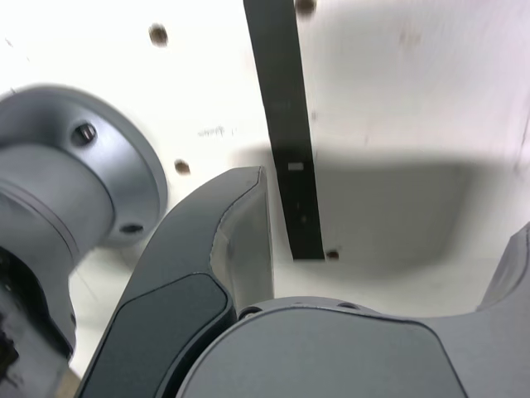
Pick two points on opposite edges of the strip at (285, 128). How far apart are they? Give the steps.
True span ≈ 2.0 cm
Endpoints: (268, 132), (308, 125)
Span in the image = sqrt((308 - 268)^2 + (132 - 125)^2) = 41 px
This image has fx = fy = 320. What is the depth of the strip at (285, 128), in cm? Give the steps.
Depth = focal length * true span / span in the image = 320 * 2.0 / 41 = 15.6 cm
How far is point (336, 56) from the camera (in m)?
0.13
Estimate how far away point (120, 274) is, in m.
0.25
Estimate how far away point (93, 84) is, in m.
0.16
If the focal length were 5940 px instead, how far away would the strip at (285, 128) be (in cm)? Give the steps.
Depth = focal length * true span / span in the image = 5940 * 2.0 / 41 = 289.8 cm
